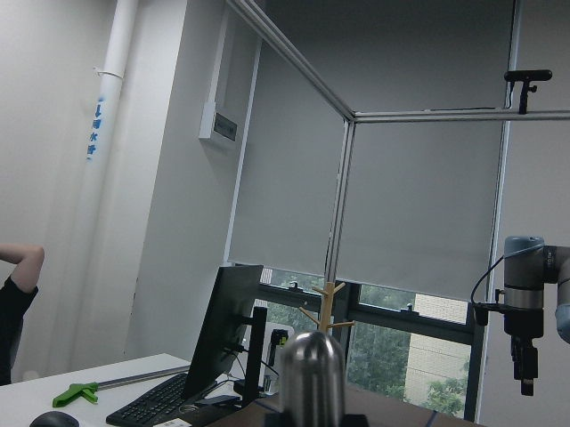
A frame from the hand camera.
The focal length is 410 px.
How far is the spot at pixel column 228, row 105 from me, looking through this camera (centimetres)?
293.5 centimetres

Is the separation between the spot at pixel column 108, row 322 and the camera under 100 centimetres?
no

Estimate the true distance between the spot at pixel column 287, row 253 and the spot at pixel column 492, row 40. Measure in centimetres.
183.8 centimetres

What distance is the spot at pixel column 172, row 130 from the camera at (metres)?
2.494 metres

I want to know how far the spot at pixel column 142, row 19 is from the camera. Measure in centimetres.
261.5 centimetres

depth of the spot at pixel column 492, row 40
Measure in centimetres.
247.7 centimetres

